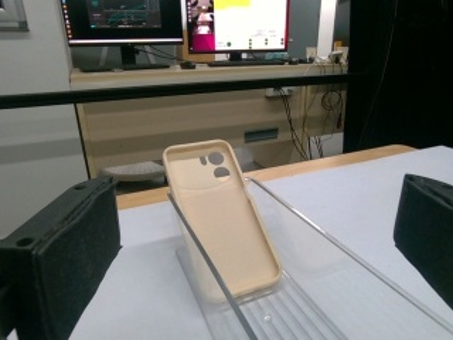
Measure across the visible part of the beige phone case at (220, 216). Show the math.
Actual size: about 16.9 cm
Edge pixels: (190, 143), (251, 291)
Size in the image = sqrt((251 - 190)^2 + (291 - 143)^2) = 160 px
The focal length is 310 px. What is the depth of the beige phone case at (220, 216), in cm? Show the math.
Depth = focal length * actual size / size in the image = 310 * 16.9 / 160 = 32.7 cm
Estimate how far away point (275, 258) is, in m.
0.293
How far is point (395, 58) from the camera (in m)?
1.433
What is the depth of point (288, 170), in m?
0.624
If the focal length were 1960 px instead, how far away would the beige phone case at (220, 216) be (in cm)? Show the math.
Depth = focal length * actual size / size in the image = 1960 * 16.9 / 160 = 207.0 cm
